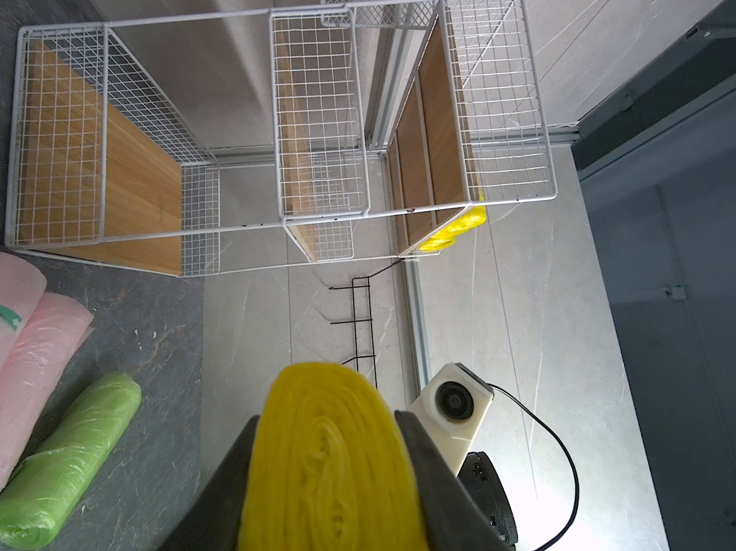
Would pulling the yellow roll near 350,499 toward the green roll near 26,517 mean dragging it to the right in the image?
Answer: No.
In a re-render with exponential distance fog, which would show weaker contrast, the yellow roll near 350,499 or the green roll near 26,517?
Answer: The green roll.
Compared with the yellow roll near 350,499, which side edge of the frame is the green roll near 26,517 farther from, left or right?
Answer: Right.
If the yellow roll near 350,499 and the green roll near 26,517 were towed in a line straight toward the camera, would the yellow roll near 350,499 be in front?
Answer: Yes.
